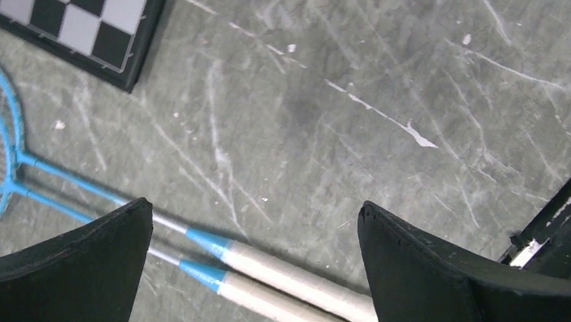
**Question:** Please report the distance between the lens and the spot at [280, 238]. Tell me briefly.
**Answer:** The depth is 34.6 cm.

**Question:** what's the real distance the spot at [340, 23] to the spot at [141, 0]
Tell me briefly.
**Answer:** Around 17.5 cm.

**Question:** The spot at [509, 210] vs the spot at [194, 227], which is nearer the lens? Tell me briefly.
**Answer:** The spot at [509, 210] sits closer.

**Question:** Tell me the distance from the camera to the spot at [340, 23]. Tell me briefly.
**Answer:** Somewhere near 30.0 cm.

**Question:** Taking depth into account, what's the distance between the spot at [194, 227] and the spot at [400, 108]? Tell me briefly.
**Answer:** Estimated: 23.1 cm.

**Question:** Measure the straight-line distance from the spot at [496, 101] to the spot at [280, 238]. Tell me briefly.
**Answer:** I get 22.5 cm.

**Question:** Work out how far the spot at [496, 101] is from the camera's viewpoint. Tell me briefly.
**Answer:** Its depth is about 29.4 cm.

